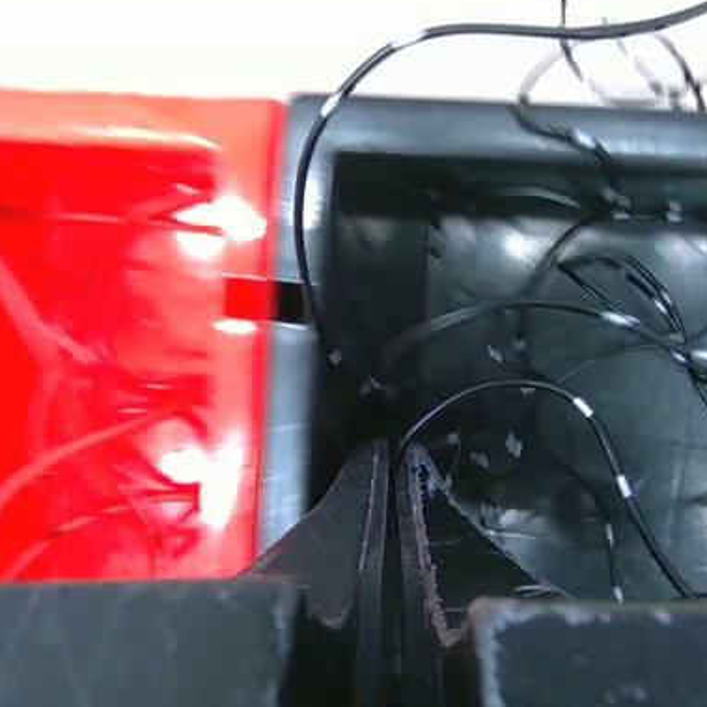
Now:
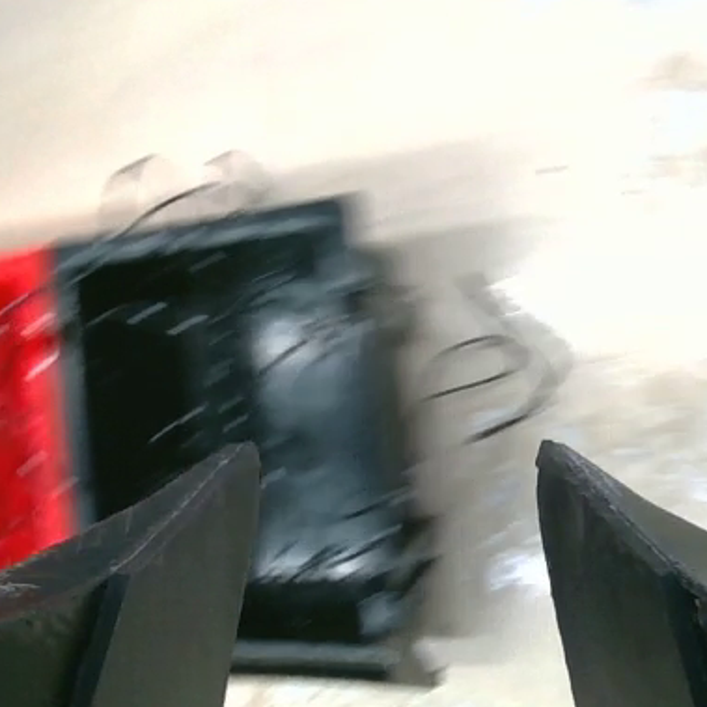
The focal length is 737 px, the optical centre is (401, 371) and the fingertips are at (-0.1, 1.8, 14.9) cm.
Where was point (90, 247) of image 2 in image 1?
[413, 120]
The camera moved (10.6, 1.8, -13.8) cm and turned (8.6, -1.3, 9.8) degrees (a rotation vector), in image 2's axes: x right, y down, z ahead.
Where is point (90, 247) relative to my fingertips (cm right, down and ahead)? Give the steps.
Match in image 1: (413, 120)
Lens distortion: small
With the camera's turn undone = (413, 120) rotated by (-8.6, 1.3, -9.8) degrees = (397, 238)
Shift in x = 397 − 90 = 307 px
Pixels from centre = 397 − 401 = -4 px
Depth = (focal length × move right − pixels from centre × move ahead) / shift = (737 × 10.6 − (-4) × (-13.8)) / 307 = (7812.2 − 55.2) / 307 = 7757 / 307 = 25.3 cm
Right of the camera = (x − centre x) × depth / focal length = (90 − 401) × 25.3 / 737 = -10.7 cm
Down from the camera = (y − centre y) × depth / focal length = (247 − 371) × 25.3 / 737 = -4.3 cm
From the fingertips = (right, down, depth) − fingertips = (-10.7, -4.3, 25.3) − (-0.1, 1.8, 14.9) = (-10.6, -6.1, 10.4) cm
Would closing now pinch that exact spot? no
